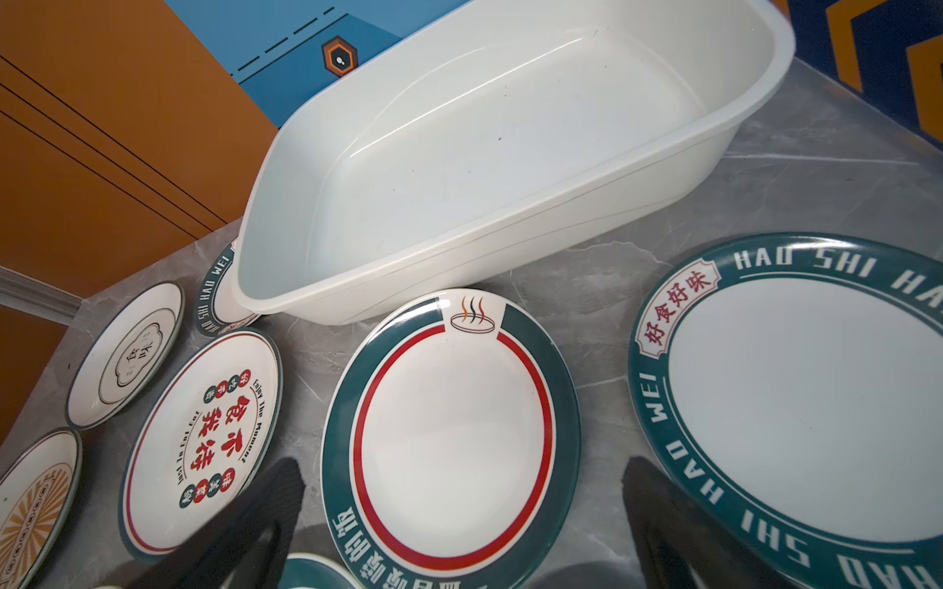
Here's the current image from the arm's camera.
To reach the lettered plate at (204, 436) in this image, which way should the white plastic bin at (541, 119) go vertically?
down
Which way along the left-right axis of the frame is the white plastic bin at (541, 119) from the hand?
right
Compared with the lettered plate at (204, 436), which side is the white plastic bin at (541, 119) on in the image, left or right?
right
